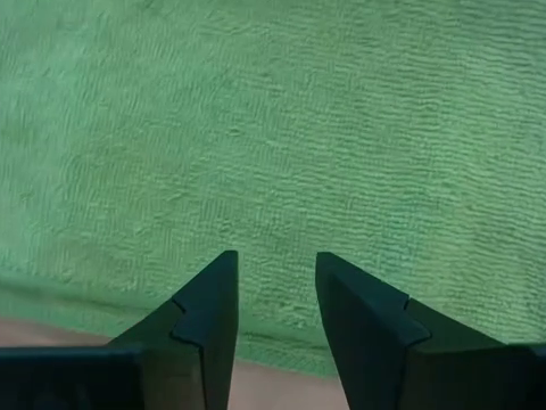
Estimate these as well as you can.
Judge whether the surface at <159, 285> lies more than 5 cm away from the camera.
yes
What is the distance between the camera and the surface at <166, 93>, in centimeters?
approx. 12.7 cm
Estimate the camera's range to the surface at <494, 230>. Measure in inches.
approx. 5.1 in
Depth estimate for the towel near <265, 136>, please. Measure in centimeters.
approx. 12.8 cm
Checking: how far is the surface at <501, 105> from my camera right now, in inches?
approx. 5.1 in
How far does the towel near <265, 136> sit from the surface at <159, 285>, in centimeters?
approx. 6.4 cm
